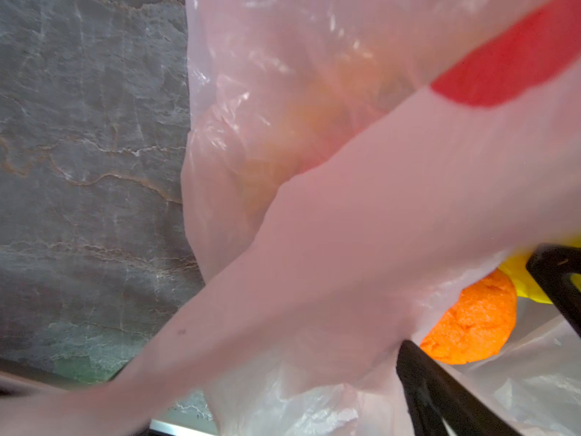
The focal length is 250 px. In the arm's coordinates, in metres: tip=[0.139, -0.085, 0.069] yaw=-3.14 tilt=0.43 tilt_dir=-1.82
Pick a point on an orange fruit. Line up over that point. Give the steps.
Orange fruit: pixel (473, 321)
Going straight down, the gripper lands at: (265, 295)
Error right in the image ≈ 0.092 m
Error up in the image ≈ 0.005 m, ignoring height (the point only appears below the landing spot because of the viewpoint)
Image right, in the arm's axes = (cos(yaw), sin(yaw)) = (cos(-3.14), sin(-3.14)) = (-1.000, -0.002)
Image up, in the arm's axes = (-sin(yaw), cos(yaw)) = (0.002, -1.000)
Move = error right × image right + error up × image up = 0.092 × (-1.000, -0.002) + 0.005 × (0.002, -1.000) = (-0.092, -0.005) m
Target = tip + move = (0.139, -0.085) + (-0.092, -0.005) = (0.047, -0.090) m
Length of the move = √((-0.092)² + (-0.005)²) = 0.092 m
Lined up before moving (within 0.02 m)? 0.092 ≥ 0.02, so no
